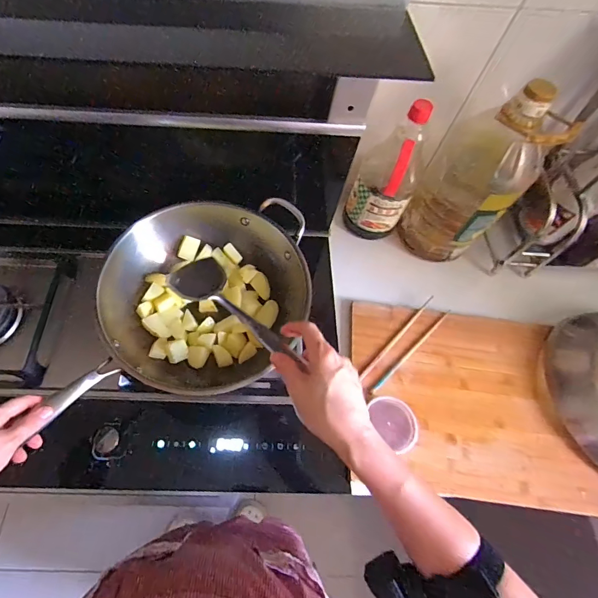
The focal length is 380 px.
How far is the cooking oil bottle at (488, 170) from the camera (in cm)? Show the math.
Edge pixels: (556, 87), (404, 245)
True size ~ 37.9 cm
Size in the image = sqrt((556 - 404)**2 + (245 - 87)**2) = 219 px
Distance = focal length * true size / size in the image = 380 * 37.9 / 219 = 65.8 cm
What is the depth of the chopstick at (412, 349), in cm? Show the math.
Edge pixels: (446, 312), (368, 395)
True size ~ 20.3 cm
Size in the image = sqrt((446 - 368)**2 + (395 - 312)**2) = 114 px
Distance = focal length * true size / size in the image = 380 * 20.3 / 114 = 67.7 cm
